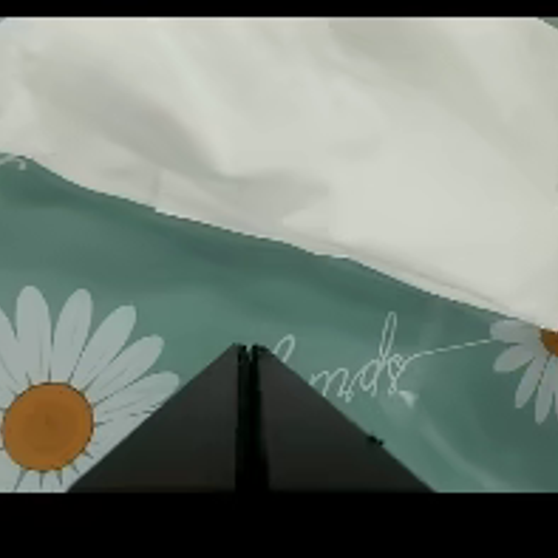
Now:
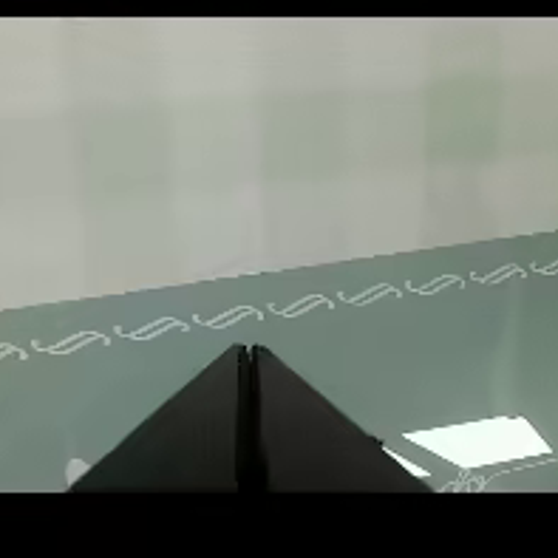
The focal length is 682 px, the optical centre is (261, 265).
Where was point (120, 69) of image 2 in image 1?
out of view
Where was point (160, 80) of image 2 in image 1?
out of view
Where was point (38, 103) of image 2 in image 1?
out of view
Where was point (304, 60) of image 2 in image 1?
out of view
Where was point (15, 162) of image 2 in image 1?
out of view
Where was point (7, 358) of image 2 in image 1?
out of view
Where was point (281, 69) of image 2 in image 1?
out of view
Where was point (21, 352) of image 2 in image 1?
out of view
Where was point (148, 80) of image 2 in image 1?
out of view
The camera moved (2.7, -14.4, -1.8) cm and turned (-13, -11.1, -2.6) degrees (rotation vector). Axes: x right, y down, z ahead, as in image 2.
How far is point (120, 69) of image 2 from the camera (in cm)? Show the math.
Match in image 1: out of view, so can't triangulate
Estimated depth ≈ 27.4 cm
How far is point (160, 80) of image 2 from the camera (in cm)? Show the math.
Match in image 1: out of view, so can't triangulate
Estimated depth ≈ 27.9 cm
